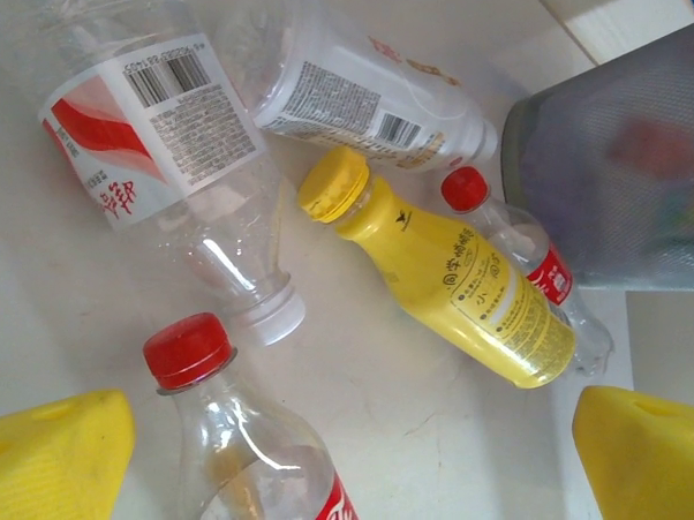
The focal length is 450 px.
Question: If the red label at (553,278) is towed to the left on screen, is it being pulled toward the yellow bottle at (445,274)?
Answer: yes

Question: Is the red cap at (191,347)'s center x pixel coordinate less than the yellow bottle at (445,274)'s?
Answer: yes

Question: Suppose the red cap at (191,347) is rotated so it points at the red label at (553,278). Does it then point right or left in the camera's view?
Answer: right

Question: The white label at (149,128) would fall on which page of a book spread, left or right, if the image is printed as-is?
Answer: left

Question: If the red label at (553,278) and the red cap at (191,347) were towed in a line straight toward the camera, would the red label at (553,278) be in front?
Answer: no

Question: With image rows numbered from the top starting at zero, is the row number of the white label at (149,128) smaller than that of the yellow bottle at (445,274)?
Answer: yes

